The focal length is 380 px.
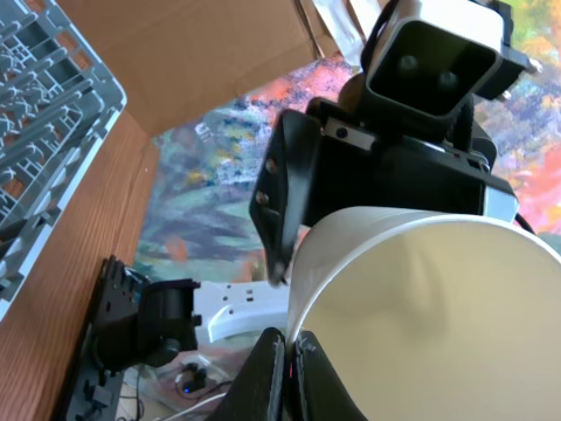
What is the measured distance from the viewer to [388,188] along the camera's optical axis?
0.191 metres

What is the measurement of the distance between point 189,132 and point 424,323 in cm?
84.1

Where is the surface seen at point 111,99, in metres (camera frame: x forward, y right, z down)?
(0.651, -0.287, -0.188)

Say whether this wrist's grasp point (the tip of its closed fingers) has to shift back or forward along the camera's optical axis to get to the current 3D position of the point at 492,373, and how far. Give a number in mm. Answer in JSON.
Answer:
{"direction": "forward", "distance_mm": 19}

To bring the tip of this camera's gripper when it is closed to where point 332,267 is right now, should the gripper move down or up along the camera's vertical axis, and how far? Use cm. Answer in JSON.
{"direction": "up", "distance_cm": 2.1}

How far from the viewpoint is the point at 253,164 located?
0.980m

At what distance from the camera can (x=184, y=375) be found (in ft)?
4.725

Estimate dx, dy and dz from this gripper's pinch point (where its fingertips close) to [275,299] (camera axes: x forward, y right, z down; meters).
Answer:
(0.356, -0.007, 0.072)

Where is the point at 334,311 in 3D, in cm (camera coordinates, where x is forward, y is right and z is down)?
(14.6, 2.1, 3.9)

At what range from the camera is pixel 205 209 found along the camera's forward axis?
1.057m

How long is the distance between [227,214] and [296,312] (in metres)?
0.999

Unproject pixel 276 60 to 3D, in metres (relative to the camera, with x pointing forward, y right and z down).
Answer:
(0.808, -0.008, -0.320)

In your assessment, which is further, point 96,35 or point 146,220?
point 146,220

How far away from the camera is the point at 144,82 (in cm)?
81.4

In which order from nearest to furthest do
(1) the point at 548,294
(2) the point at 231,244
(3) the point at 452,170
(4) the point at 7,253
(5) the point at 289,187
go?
1. (1) the point at 548,294
2. (5) the point at 289,187
3. (3) the point at 452,170
4. (4) the point at 7,253
5. (2) the point at 231,244

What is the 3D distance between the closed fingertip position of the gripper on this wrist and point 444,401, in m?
0.063

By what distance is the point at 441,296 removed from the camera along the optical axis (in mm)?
137

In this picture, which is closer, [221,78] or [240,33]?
[240,33]

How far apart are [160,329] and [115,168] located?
404mm

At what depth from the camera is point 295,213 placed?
0.155 m

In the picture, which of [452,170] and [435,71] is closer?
[435,71]

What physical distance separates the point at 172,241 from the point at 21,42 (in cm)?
64.6

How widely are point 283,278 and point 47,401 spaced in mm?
421

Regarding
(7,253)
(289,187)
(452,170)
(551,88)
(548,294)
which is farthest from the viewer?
(551,88)

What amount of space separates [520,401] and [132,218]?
0.689 meters

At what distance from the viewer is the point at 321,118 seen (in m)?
0.196

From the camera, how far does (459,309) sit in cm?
13.1
